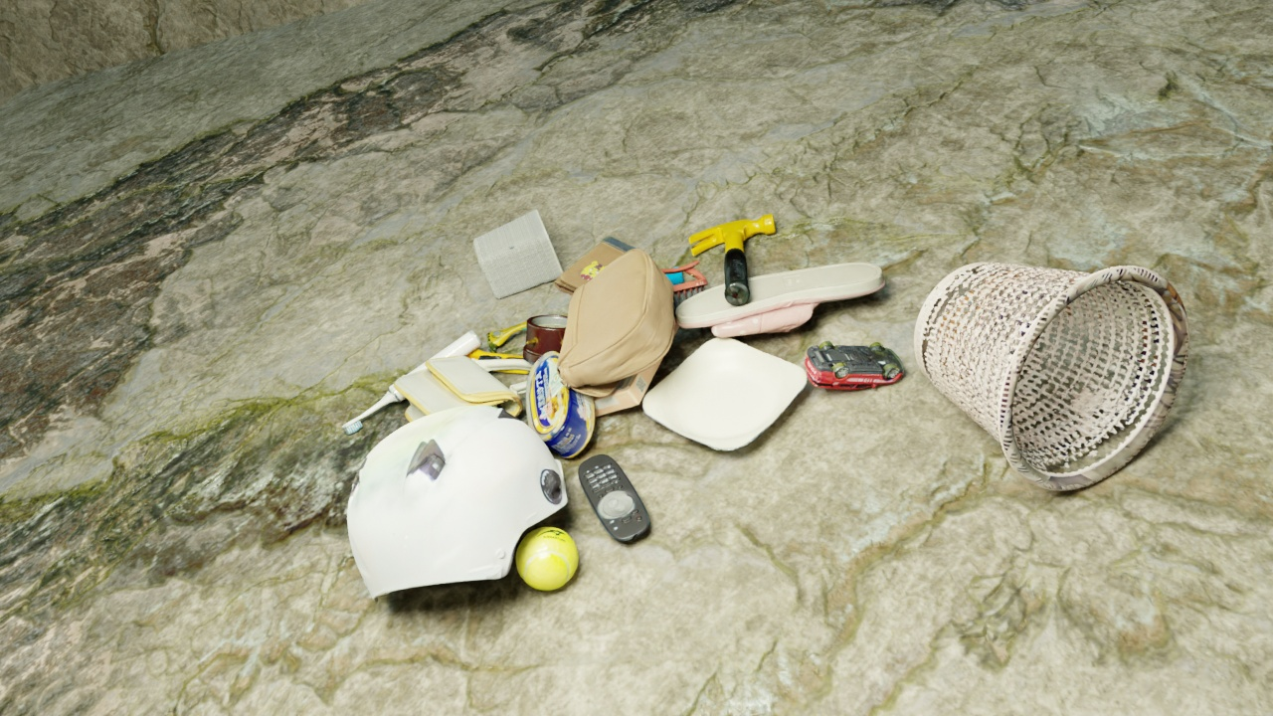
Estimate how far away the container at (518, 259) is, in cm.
141.5
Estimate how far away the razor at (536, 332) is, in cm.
131.3
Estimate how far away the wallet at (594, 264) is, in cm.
138.6
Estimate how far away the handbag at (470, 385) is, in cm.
120.3
